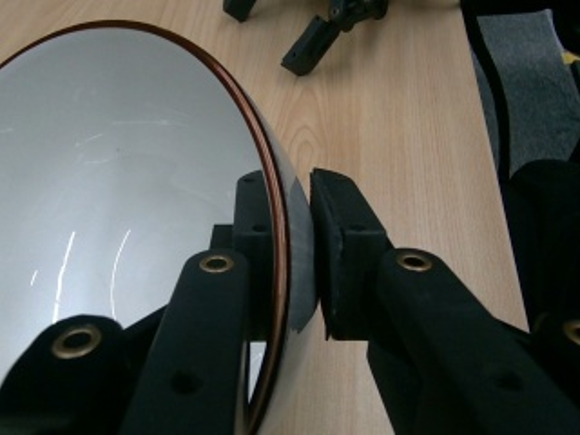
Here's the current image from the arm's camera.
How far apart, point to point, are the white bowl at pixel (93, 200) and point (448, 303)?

14.5 cm.

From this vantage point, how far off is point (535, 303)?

29.6 cm.

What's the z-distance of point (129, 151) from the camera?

15.1 cm.

